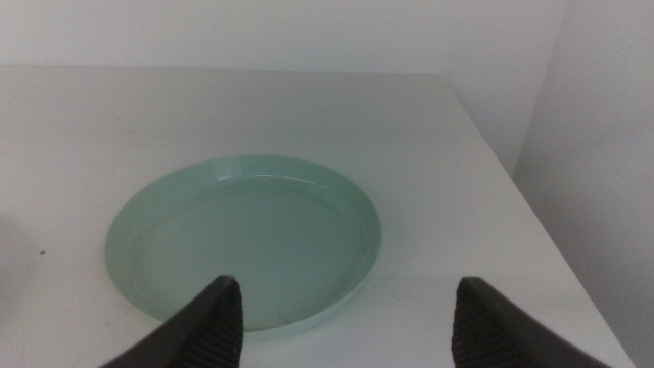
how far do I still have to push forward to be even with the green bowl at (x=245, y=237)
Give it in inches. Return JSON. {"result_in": 8.1}
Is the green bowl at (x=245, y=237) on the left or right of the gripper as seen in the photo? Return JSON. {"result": "left"}
